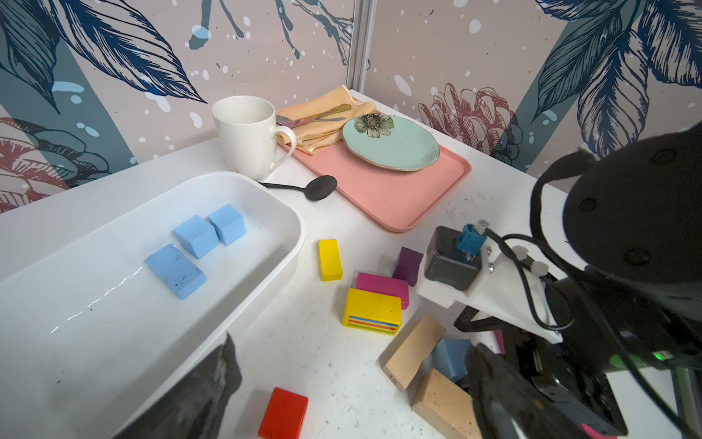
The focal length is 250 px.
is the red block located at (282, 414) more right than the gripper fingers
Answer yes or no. No.
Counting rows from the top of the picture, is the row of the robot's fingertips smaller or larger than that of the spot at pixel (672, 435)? Smaller.
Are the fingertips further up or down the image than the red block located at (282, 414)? Up.
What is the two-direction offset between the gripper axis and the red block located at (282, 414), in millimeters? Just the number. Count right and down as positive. [-51, 123]
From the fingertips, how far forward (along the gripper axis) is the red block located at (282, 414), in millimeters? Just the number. 41
